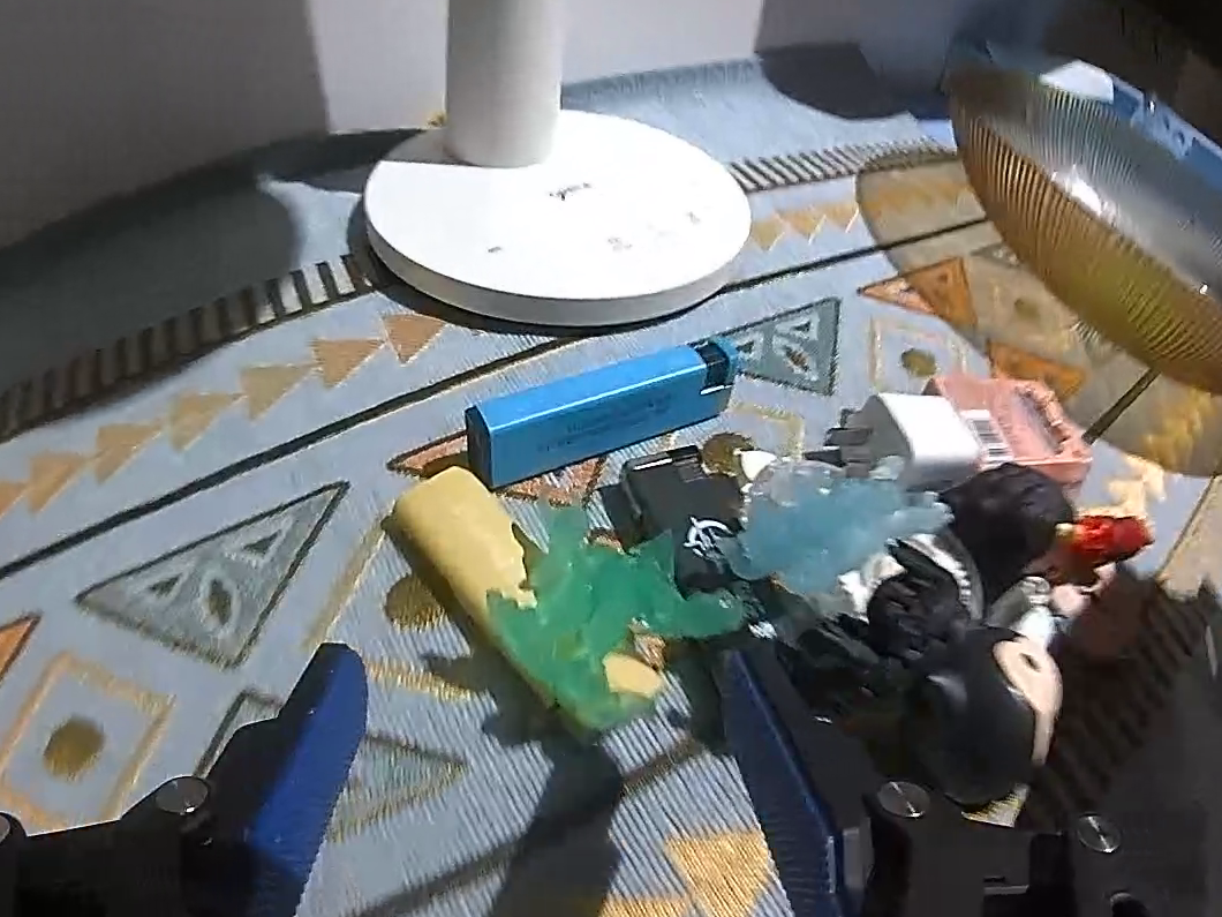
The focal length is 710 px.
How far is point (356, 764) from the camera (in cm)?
14.4
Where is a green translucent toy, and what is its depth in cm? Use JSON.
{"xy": [606, 617], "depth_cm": 14.6}
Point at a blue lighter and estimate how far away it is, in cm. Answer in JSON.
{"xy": [606, 410], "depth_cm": 18.7}
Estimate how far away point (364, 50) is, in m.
0.28
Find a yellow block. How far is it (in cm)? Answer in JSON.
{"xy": [468, 548], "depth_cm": 16.7}
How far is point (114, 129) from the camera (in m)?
0.24
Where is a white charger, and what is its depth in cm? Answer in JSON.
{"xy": [918, 433], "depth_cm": 17.6}
